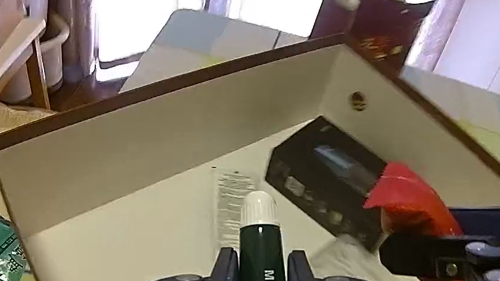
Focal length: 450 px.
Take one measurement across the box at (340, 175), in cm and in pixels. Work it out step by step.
Actual span ≈ 8.5 cm
Edge pixels: (310, 216), (363, 146)
Apparent span = √((363 - 310)² + (216 - 146)²) = 88 px
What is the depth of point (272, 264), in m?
0.14
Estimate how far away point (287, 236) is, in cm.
38.9
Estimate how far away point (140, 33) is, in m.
1.57
